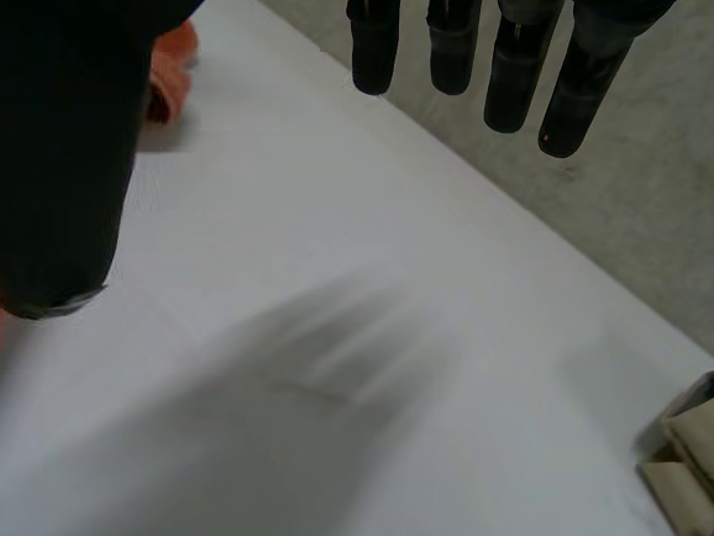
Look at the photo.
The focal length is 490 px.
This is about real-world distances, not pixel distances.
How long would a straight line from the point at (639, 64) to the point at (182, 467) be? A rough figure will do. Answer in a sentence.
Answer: It's about 621 millimetres.
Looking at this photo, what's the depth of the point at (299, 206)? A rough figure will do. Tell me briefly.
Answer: Roughly 360 millimetres.
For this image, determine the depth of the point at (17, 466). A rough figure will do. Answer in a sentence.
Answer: The point at (17, 466) sits about 156 millimetres away.
